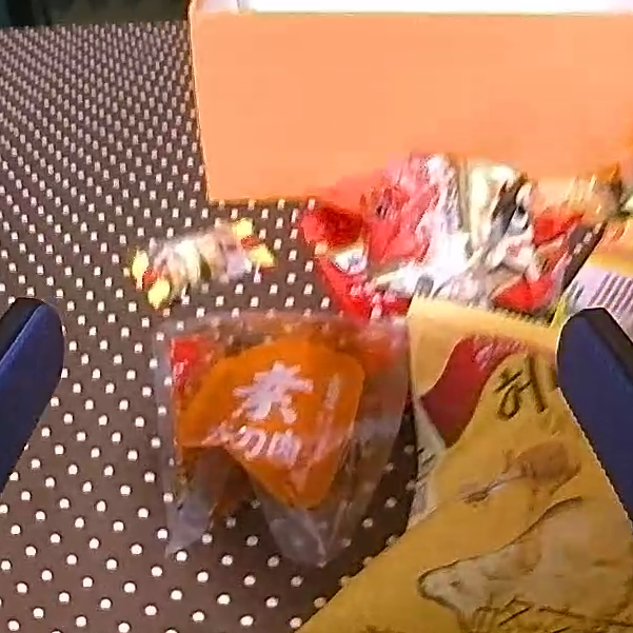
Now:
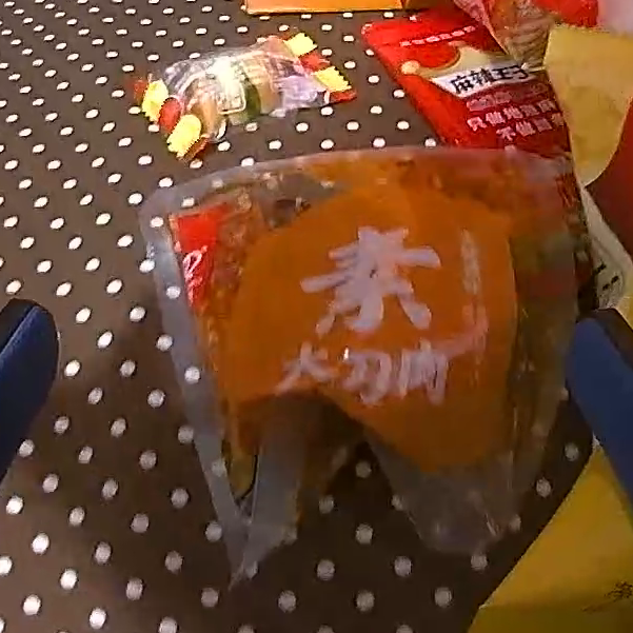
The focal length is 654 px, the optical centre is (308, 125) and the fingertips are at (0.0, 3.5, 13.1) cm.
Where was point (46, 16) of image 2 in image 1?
[60, 190]
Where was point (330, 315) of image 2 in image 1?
[241, 408]
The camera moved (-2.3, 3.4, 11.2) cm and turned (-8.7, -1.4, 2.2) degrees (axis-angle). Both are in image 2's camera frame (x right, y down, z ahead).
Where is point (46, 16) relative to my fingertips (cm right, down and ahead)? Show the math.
Match in image 1: (60, 190)
Lens distortion: too large to triangulate
Depth ≈ 26.2 cm
Right of the camera ≈ -11.2 cm
Down from the camera ≈ -4.7 cm
Offset = (right, down, depth) − fingertips = (-11.2, -4.7, 26.2) − (0.0, 3.5, 13.1) = (-11.2, -8.2, 13.1) cm
If I closed now, would that point be between the fingertips? no
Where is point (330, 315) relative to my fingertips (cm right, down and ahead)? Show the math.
Match in image 1: (241, 408)
Lens distortion: too large to triangulate
Depth ≈ 11.5 cm
Right of the camera = (x − centre x) × depth / focal length = (330 − 308) × 11.5 / 654 = 0.4 cm
Down from the camera = (y − centre y) × depth / focal length = (315 − 125) × 11.5 / 654 = 3.3 cm
Offset = (right, down, depth) − fingertips = (0.4, 3.3, 11.5) − (0.0, 3.5, 13.1) = (0.4, -0.2, -1.6) cm
If I closed now, would that point be between the fingertips? yes
